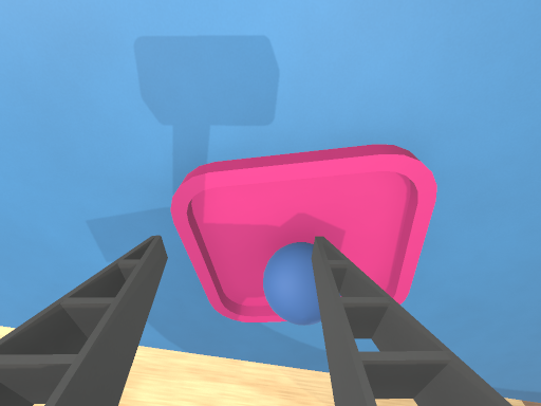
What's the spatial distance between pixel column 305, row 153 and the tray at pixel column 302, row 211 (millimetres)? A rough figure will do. Around 32 mm.
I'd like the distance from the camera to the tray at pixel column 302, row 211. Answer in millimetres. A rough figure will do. Maybe 130 mm.
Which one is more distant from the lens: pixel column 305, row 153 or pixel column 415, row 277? Pixel column 415, row 277, by depth.
